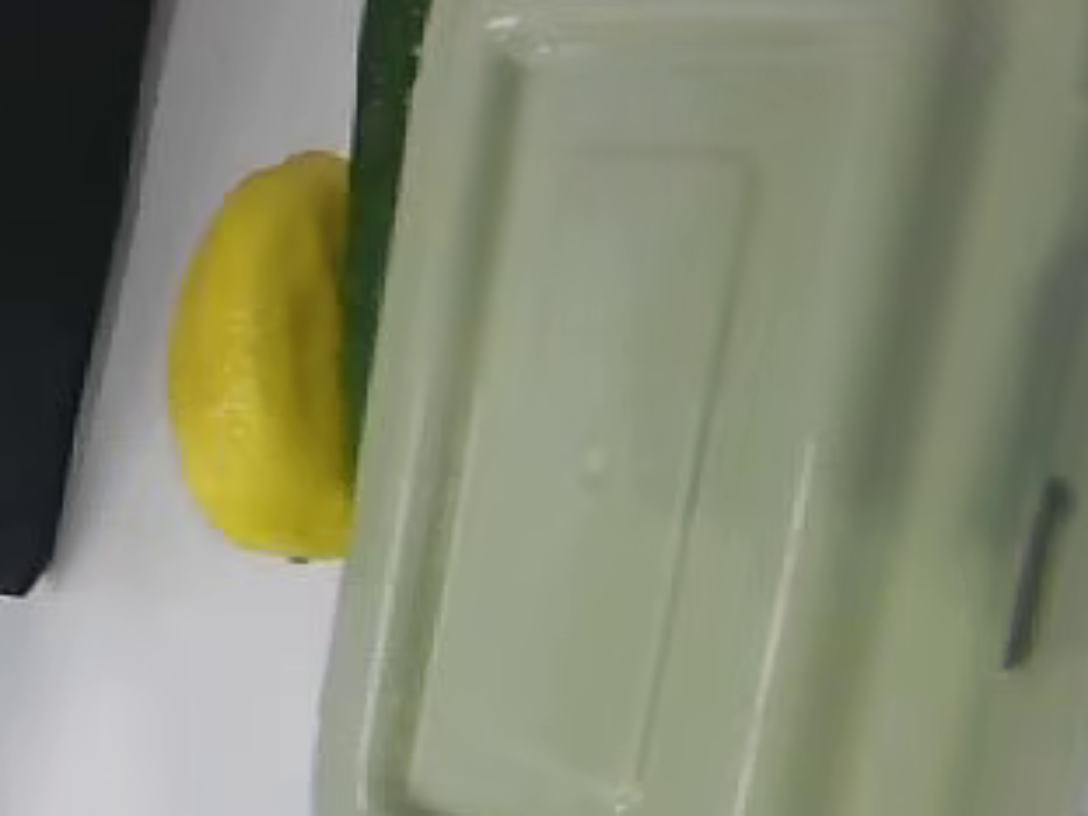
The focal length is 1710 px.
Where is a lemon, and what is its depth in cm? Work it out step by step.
Position in the image: (257, 390)
Edges: (257, 173), (262, 552)
Span in the image = √((262 − 257)² + (552 − 173)²) = 379 px
Real span ≈ 6.5 cm
Distance = focal length × real span ÷ span in the image = 1710 × 6.5 ÷ 379 = 29.3 cm
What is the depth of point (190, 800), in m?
0.36
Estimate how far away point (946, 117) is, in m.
0.16
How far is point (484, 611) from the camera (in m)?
0.21
